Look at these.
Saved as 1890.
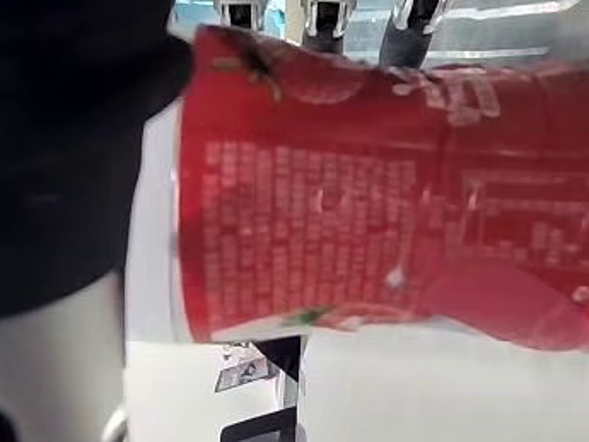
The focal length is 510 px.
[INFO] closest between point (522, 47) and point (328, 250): Point (328, 250)
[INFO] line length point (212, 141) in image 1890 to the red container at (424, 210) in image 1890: 4 centimeters
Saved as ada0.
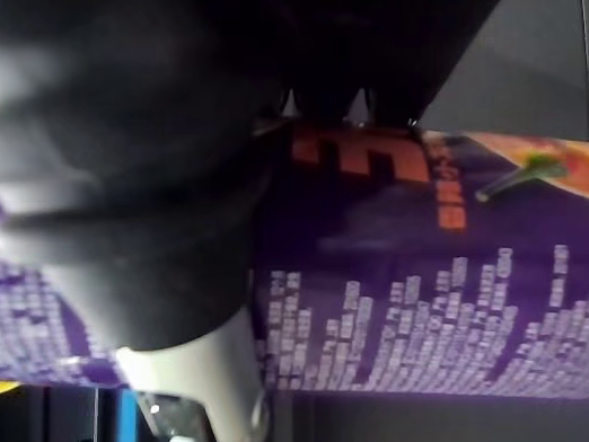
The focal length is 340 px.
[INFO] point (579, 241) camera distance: 8 centimeters
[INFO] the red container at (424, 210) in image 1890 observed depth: 9 centimeters
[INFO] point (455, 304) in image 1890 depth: 10 centimeters
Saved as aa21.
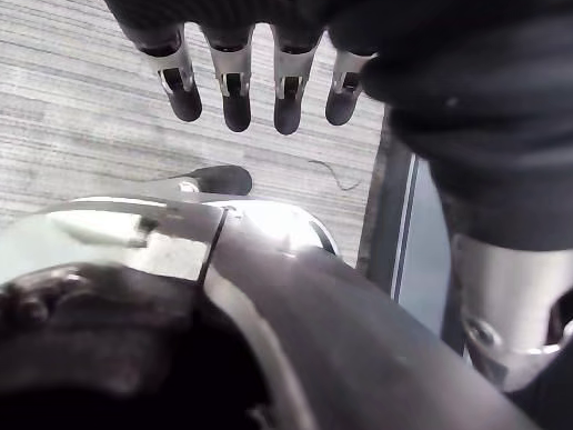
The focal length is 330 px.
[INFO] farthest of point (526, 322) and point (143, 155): Point (143, 155)
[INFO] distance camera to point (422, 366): 9 centimeters
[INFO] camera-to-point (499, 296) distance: 9 centimeters
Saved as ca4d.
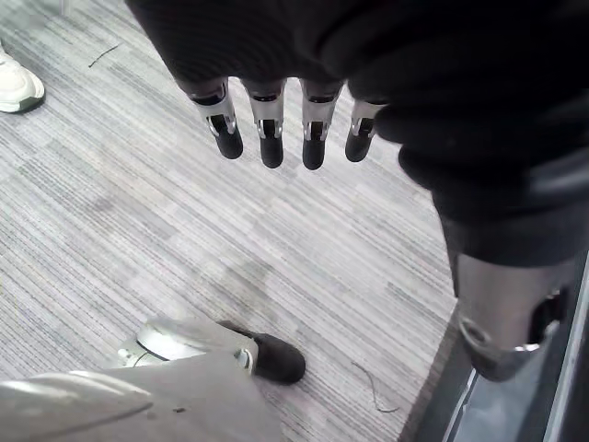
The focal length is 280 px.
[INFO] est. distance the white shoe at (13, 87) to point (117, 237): 41 centimeters
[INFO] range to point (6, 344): 47 centimeters
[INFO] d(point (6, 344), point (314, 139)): 65 centimeters
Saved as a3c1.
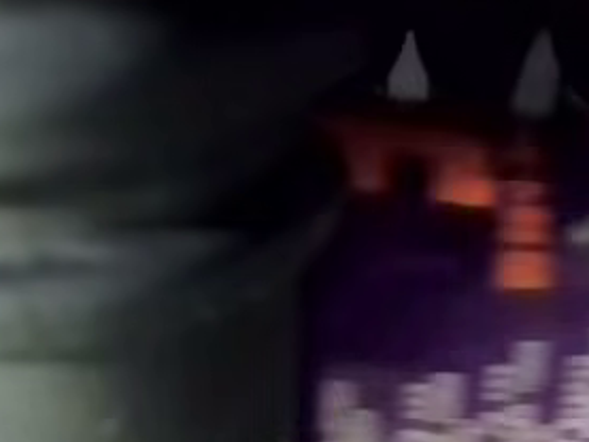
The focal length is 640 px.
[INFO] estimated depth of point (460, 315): 7 centimeters
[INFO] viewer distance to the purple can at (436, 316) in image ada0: 8 centimeters
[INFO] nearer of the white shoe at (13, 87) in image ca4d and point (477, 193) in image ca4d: Point (477, 193) in image ca4d
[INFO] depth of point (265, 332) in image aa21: 10 centimeters
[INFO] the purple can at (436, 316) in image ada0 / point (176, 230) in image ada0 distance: 6 centimeters
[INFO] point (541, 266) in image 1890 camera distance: 10 centimeters
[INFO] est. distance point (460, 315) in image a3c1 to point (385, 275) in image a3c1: 1 centimeter
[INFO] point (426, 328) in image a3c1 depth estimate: 7 centimeters
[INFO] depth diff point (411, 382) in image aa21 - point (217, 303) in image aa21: -2 centimeters
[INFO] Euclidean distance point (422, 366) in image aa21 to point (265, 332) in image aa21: 4 centimeters
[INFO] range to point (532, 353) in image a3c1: 7 centimeters
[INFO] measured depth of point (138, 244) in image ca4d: 55 centimeters
